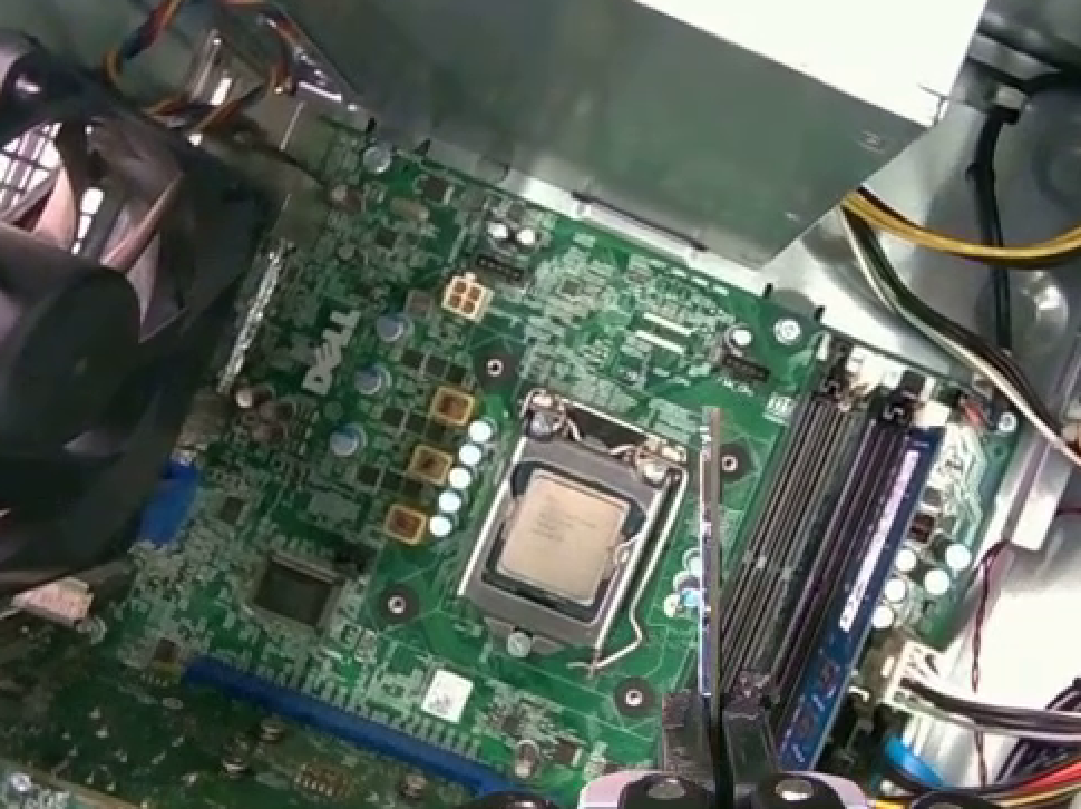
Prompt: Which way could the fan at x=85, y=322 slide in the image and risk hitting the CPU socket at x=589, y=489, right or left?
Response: right

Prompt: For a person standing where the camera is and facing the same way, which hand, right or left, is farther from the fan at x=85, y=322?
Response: right

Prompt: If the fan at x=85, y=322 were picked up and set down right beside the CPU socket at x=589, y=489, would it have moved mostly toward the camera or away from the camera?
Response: away from the camera

